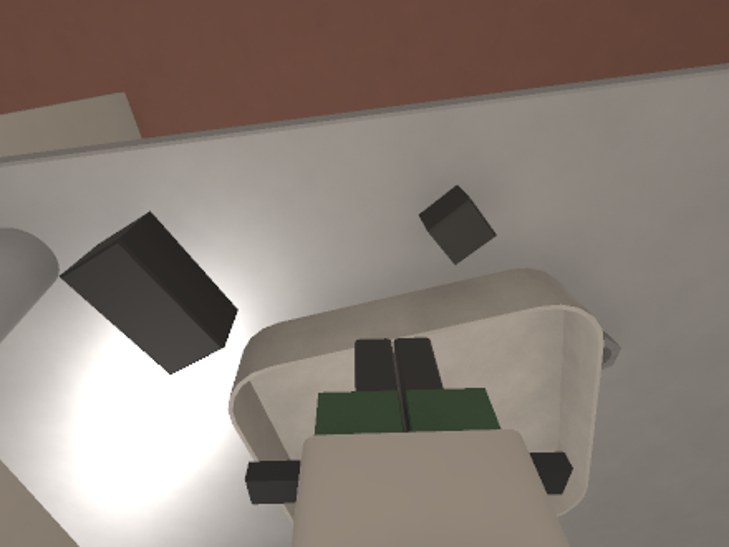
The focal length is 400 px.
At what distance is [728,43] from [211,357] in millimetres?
1306

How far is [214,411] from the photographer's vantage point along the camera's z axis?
13.26 inches

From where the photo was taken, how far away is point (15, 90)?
34.77 inches

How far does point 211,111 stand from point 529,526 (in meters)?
1.034

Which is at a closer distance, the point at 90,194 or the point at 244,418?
the point at 90,194

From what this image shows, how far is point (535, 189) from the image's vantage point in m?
0.262

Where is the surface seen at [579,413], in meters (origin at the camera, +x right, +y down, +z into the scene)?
(0.175, 0.115, 0.323)

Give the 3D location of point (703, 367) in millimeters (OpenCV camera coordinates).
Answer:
(302, 84, 353)

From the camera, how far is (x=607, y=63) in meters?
0.949

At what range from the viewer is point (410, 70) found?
924 mm

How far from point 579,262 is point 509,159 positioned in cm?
10.0

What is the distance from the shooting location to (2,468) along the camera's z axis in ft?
1.585

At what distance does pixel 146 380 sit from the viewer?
12.40 inches

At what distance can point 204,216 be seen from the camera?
0.834 ft

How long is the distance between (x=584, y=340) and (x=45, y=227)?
1.216 ft
